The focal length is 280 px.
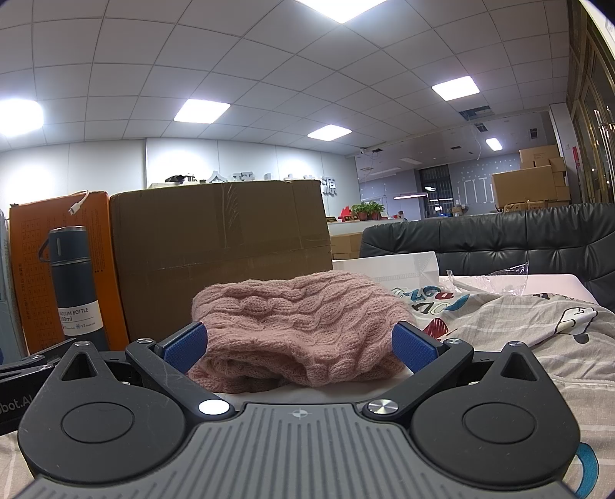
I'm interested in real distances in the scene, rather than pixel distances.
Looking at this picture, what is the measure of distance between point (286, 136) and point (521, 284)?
178.72 inches

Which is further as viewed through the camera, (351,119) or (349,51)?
(351,119)

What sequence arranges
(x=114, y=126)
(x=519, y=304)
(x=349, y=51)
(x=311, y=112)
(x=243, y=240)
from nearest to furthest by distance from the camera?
(x=519, y=304) < (x=243, y=240) < (x=349, y=51) < (x=114, y=126) < (x=311, y=112)

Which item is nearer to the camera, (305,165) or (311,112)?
(311,112)

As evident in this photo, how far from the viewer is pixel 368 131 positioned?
176.45 inches

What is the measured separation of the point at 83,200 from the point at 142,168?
12.380ft

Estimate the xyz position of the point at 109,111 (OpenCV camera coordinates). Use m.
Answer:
(-2.160, -1.637, 2.439)

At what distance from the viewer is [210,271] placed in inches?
18.39

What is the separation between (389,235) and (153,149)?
11.282ft

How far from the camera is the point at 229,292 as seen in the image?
0.254 m

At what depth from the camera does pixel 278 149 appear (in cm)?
479.7

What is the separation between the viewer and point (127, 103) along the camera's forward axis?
7.867ft

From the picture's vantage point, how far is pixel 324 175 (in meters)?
5.358

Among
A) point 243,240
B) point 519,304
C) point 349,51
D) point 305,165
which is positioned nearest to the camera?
point 519,304

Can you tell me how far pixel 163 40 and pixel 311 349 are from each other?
2530mm

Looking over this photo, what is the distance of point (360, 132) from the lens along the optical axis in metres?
4.491

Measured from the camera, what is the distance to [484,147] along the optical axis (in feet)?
15.772

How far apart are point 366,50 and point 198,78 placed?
5.480ft

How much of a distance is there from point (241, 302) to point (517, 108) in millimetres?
4896

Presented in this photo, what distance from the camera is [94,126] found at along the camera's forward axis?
261.5cm

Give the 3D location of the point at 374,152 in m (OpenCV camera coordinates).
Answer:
(1.539, -2.096, 5.438)

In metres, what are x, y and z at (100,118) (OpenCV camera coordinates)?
(-2.346, -1.620, 2.488)

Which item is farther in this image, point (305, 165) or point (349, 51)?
point (305, 165)
